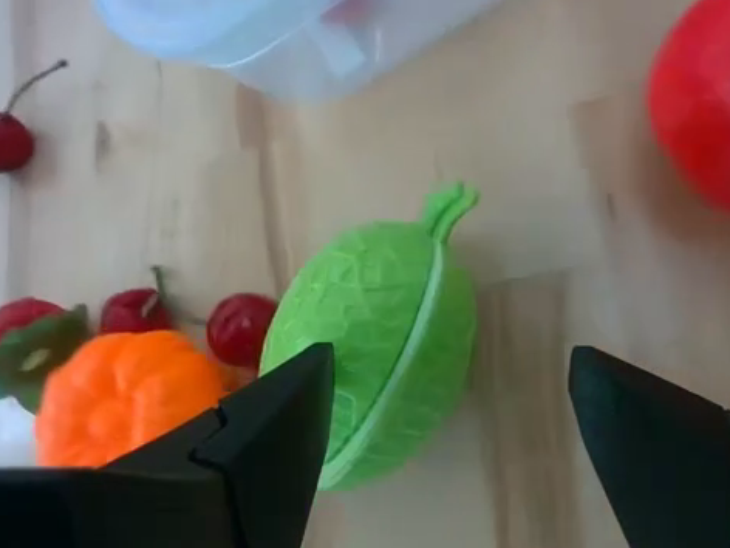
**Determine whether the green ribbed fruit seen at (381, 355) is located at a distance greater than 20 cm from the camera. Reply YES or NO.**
NO

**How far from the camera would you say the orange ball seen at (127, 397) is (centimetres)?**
13.6 cm

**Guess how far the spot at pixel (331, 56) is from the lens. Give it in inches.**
6.9 in

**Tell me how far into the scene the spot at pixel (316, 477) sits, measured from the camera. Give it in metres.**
0.093 m

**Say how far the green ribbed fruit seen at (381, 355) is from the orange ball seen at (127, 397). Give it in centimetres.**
7.4 cm

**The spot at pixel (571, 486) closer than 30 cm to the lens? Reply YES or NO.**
YES

